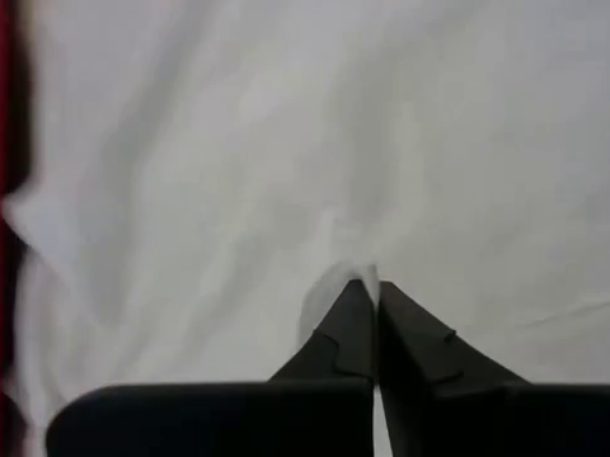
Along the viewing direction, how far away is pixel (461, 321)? about 198 mm
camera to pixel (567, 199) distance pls about 175 mm
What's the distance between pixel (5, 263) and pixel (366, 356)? about 506 mm
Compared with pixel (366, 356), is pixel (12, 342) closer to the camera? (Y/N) N
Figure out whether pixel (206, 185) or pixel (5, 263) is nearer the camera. pixel (206, 185)
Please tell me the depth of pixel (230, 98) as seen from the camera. about 314 mm
